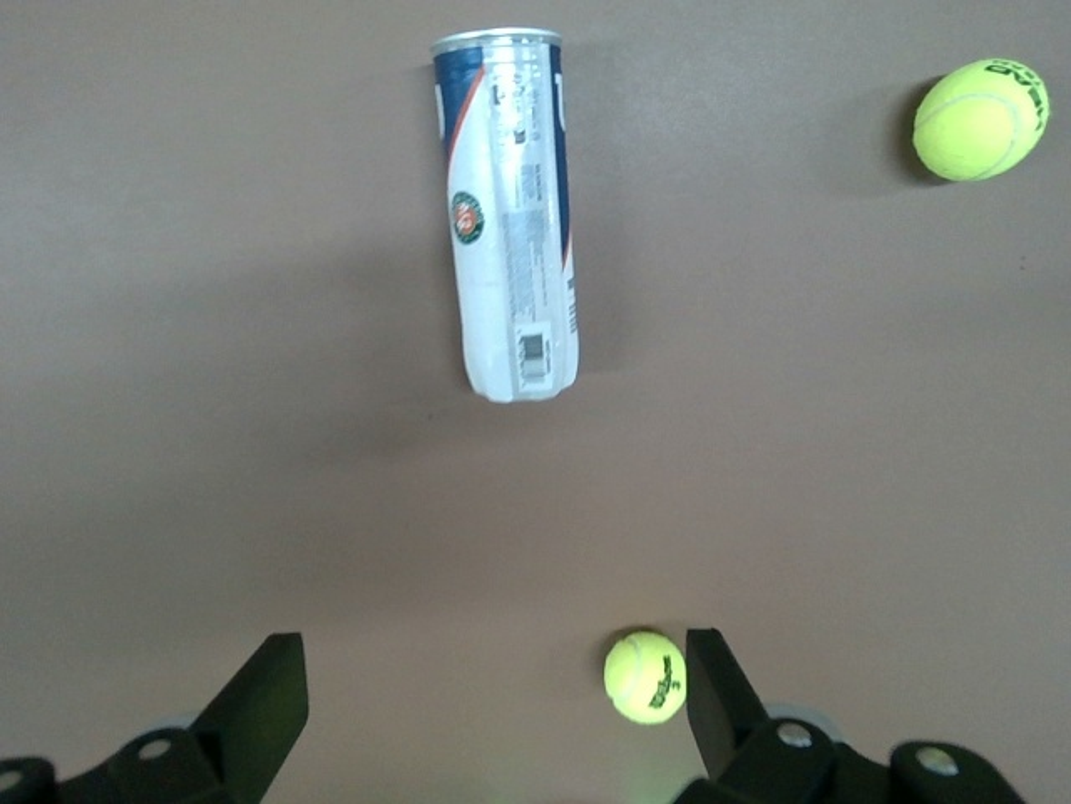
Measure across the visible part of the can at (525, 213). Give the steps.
Physical size ≈ 7.0 cm
Opposite edges: (449, 219), (568, 210)
Size in the image = √((568 − 449)² + (219 − 210)²) = 119 px
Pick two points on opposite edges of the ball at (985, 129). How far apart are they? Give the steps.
Physical size ≈ 6.5 cm
Opposite edges: (956, 70), (1006, 170)
Size in the image = √((1006 − 956)² + (170 − 70)²) = 112 px
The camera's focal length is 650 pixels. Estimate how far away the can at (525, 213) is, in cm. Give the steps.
Depth = focal length × physical size / size in the image = 650 × 7.0 / 119 = 38.2 cm
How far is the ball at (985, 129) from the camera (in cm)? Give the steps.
Depth = focal length × physical size / size in the image = 650 × 6.5 / 112 = 37.7 cm
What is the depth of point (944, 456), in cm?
49.0
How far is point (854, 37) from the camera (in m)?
0.40
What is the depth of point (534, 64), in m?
0.35
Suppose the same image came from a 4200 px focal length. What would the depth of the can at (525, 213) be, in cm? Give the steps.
Depth = focal length × physical size / size in the image = 4200 × 7.0 / 119 = 247.1 cm
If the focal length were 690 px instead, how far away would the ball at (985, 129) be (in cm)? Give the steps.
Depth = focal length × physical size / size in the image = 690 × 6.5 / 112 = 40.0 cm
